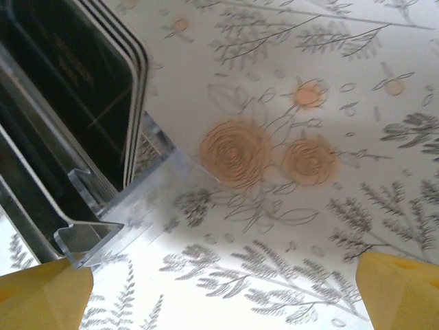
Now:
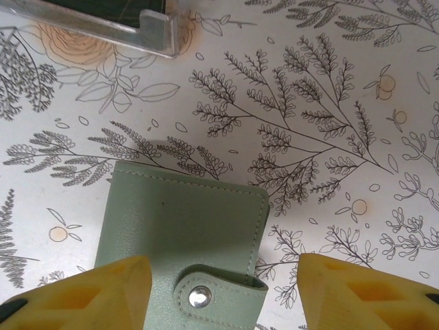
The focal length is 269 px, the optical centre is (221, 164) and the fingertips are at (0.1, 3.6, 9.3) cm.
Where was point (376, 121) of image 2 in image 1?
out of view
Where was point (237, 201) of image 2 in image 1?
out of view
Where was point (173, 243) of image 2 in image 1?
out of view
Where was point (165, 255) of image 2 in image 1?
out of view
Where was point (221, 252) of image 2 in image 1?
out of view
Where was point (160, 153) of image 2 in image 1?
[296, 275]
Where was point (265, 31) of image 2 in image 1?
[400, 166]
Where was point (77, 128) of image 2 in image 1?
[222, 244]
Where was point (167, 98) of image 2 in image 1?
[305, 223]
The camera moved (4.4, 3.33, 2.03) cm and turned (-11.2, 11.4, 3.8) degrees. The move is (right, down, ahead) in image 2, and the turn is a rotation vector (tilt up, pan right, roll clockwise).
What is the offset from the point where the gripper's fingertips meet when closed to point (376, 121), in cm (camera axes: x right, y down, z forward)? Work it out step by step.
Match in image 1: out of view, so can't triangulate
Estimated depth: about 14.7 cm
Right of the camera = (x - centre x) * depth / focal length = (376 - 221) * 14.7 / 269 = 8.5 cm
Down from the camera = (y - centre y) * depth / focal length = (121 - 164) * 14.7 / 269 = -2.3 cm
Offset = (right, down, depth) - fingertips = (8.5, -2.3, 14.7) - (0.1, 3.6, 9.3) = (8.4, -5.9, 5.4) cm
If I closed now, would that point be between the fingertips? no
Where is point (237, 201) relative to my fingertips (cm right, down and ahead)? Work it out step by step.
Match in image 1: out of view, so can't triangulate
Estimated depth: about 11.6 cm
Right of the camera = (x - centre x) * depth / focal length = (237 - 221) * 11.6 / 269 = 0.7 cm
Down from the camera = (y - centre y) * depth / focal length = (201 - 164) * 11.6 / 269 = 1.6 cm
Offset = (right, down, depth) - fingertips = (0.7, 1.6, 11.6) - (0.1, 3.6, 9.3) = (0.6, -2.0, 2.3) cm
If I closed now, would that point be between the fingertips? no
